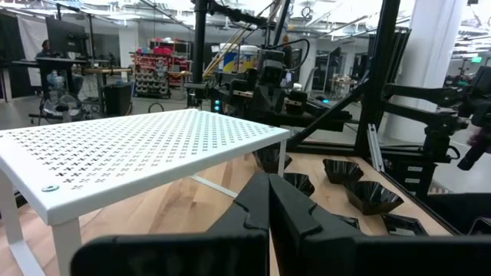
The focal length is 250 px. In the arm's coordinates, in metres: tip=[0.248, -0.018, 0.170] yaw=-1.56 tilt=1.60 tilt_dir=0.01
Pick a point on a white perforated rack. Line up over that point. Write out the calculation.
White perforated rack: at (79, 165)
Spot straight below the gripper: (260, 274)
Gap right in the picture ≈ -0.157 m
Gap up in the picture ≈ 0.103 m
Picture right, in the arm's axes = (cos(yaw), sin(yaw)) = (cos(-1.56), sin(-1.56)) = (0.011, -1.000)
Picture up, in the arm's axes = (-sin(yaw), cos(yaw)) = (1.000, 0.011)
Move = gap right × picture right + gap up × picture up = -0.157 × (0.011, -1.000) + 0.103 × (1.000, 0.011) = (0.101, 0.158) m
Goal = tip + move = (0.248, -0.018) + (0.101, 0.158) = (0.349, 0.140) m
Length of the move = √(0.101² + 0.158²) = 0.188 m
Lined up before the move (within 0.02 m)? 0.188 ≥ 0.02, so no
